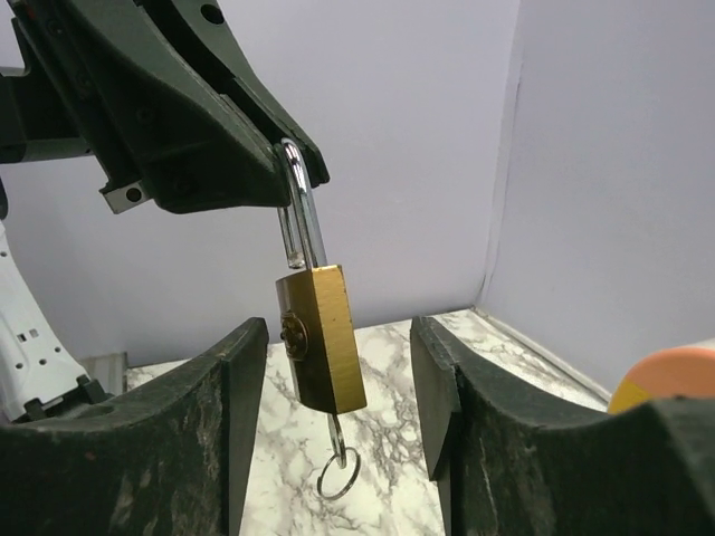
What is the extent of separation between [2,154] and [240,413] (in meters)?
0.27

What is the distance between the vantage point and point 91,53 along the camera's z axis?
15.7 centimetres

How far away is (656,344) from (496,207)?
411 mm

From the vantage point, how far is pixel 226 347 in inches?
4.43

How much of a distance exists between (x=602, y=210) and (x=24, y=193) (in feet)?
2.92

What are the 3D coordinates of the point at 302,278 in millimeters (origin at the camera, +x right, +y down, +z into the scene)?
(-16, 2, 123)

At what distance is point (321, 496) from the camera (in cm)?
52.0

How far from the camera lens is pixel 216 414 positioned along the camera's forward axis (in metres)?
0.09

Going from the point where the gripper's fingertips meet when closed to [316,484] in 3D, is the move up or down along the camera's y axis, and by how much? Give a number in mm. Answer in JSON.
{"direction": "down", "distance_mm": 245}

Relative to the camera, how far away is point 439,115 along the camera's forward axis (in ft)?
2.73

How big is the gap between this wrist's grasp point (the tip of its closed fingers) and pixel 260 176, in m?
0.06

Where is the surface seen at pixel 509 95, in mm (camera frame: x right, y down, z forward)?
(302, -350, 876)

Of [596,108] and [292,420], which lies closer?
[292,420]

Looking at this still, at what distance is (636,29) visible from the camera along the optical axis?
0.66 meters

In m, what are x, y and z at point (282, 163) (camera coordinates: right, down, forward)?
(-0.024, -0.033, 0.138)

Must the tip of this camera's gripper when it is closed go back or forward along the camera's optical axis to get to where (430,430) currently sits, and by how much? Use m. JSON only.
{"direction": "back", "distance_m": 0.040}

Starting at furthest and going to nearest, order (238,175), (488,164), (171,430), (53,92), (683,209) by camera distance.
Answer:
1. (488,164)
2. (683,209)
3. (53,92)
4. (238,175)
5. (171,430)

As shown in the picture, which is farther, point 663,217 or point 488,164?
point 488,164

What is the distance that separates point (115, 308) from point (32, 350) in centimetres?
30.0

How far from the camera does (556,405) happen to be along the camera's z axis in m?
0.07

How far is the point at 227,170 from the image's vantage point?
159 millimetres

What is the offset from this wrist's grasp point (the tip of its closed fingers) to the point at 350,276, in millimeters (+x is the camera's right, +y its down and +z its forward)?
(-12, -6, 728)

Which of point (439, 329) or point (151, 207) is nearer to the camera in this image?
point (439, 329)

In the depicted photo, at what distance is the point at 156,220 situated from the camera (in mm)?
687

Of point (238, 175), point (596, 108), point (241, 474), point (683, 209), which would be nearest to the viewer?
point (241, 474)

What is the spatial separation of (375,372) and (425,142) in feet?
1.44

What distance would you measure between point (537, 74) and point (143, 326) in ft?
2.79
